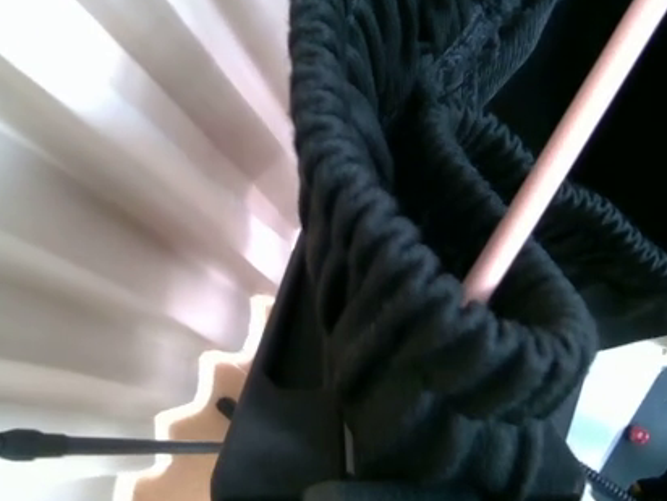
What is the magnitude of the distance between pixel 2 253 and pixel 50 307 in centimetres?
16.1

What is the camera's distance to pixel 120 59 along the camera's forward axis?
0.766 meters

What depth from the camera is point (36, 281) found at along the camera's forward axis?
34.45 inches

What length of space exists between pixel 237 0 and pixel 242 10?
23 millimetres

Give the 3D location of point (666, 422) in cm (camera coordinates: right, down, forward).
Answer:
(57.6, 29.8, 90.8)

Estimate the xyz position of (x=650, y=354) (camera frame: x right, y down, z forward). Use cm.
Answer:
(56.9, 18.7, 94.5)

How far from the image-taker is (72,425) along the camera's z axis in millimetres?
1167

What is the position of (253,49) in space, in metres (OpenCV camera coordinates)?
(-0.149, -0.370, 0.964)

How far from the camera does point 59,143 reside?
2.512 ft

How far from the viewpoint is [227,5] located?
0.867m

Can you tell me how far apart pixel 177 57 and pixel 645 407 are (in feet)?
3.291

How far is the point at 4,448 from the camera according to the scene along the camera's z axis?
0.574m

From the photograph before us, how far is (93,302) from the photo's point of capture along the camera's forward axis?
1.002 metres

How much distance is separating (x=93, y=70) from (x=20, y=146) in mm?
148

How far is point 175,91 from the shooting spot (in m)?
0.883

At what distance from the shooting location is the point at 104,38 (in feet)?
2.387
